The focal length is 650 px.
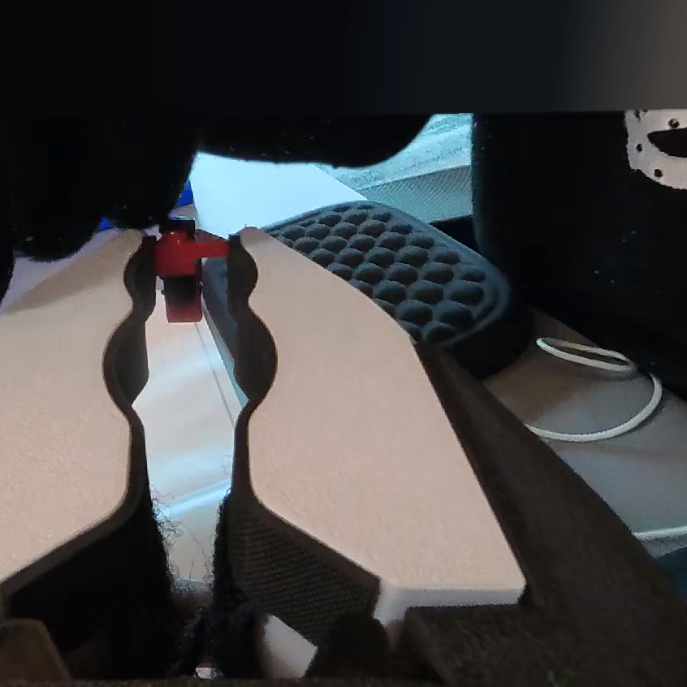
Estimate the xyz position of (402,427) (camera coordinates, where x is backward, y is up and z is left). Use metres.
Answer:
(-0.086, -0.010, -0.006)

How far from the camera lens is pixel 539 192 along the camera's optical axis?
27.9 cm

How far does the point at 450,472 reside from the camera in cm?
8.2

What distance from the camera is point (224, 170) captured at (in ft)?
1.867

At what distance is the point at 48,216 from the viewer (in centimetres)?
10.3

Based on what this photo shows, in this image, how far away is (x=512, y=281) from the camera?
318mm

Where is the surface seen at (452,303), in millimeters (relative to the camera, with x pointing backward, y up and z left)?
(-296, 19, -41)

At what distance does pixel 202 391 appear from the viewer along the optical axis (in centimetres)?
29.9

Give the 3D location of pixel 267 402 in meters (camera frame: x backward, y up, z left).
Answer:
(-0.086, -0.007, 0.011)

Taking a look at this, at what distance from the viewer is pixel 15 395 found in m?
0.079

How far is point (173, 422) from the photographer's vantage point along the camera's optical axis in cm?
28.4

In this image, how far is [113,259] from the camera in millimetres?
108
